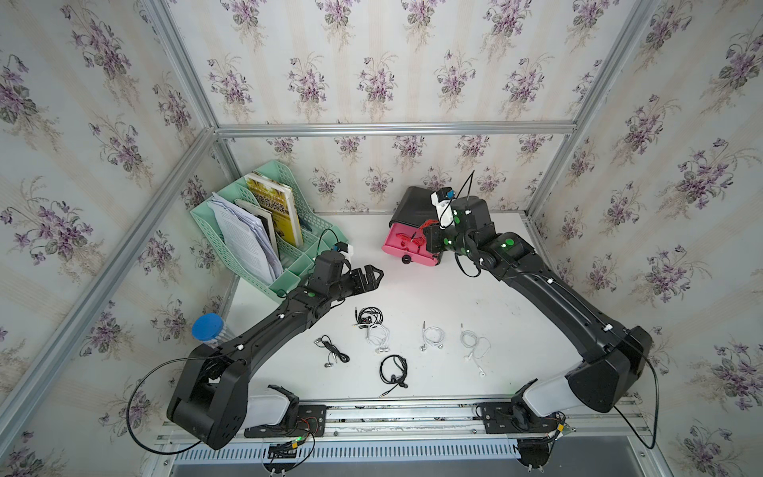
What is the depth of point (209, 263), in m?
0.966
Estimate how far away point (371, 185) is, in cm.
117.5
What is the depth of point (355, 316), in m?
0.935
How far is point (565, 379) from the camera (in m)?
0.502
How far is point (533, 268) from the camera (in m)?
0.497
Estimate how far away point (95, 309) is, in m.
0.543
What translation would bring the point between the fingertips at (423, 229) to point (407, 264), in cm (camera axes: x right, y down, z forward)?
-2.9, 10.4, 15.1
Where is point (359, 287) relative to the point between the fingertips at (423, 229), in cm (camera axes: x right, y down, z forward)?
-16.8, 15.0, -1.9
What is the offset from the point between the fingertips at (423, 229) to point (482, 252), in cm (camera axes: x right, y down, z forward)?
7.8, 5.2, -22.9
